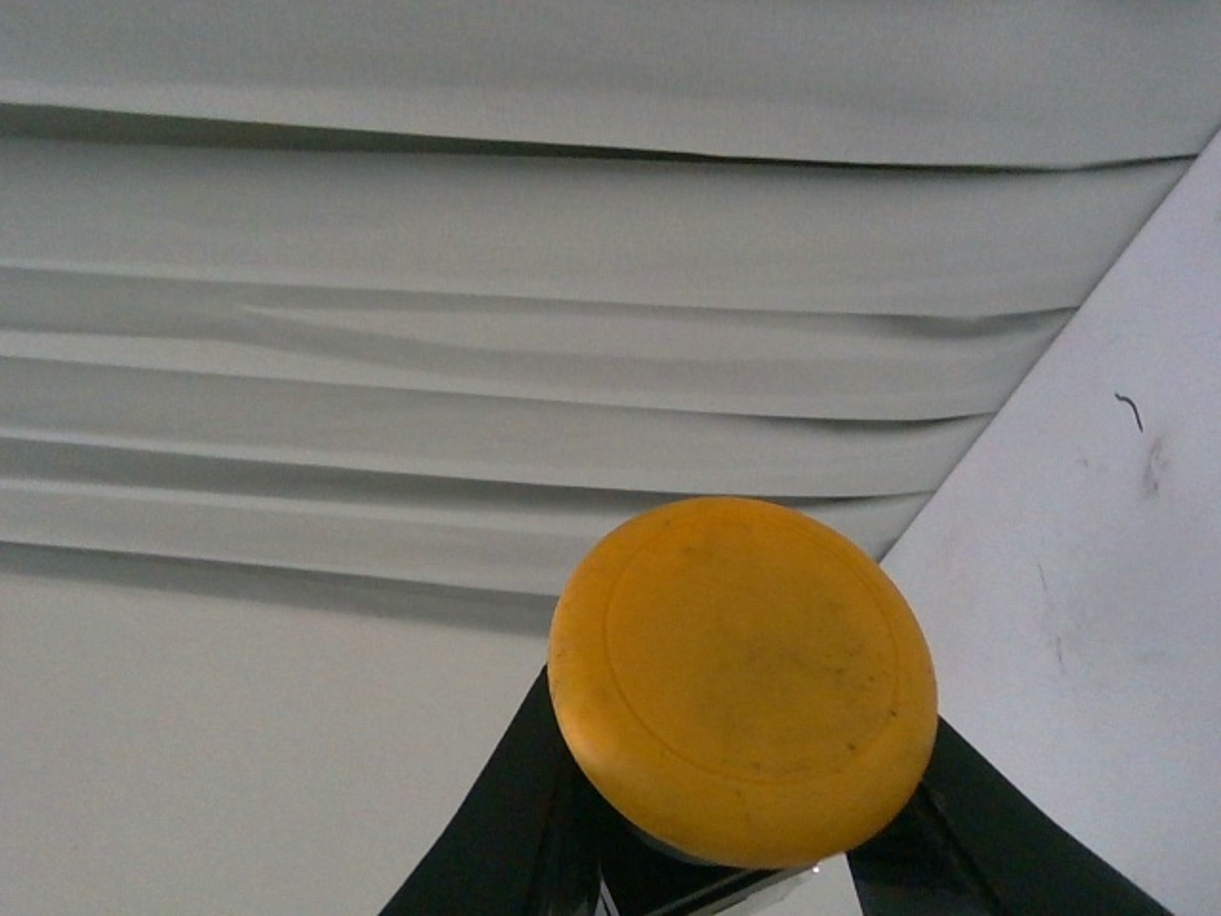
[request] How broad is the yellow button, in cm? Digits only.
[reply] 3.5
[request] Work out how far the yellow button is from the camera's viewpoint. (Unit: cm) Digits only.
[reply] 6.6
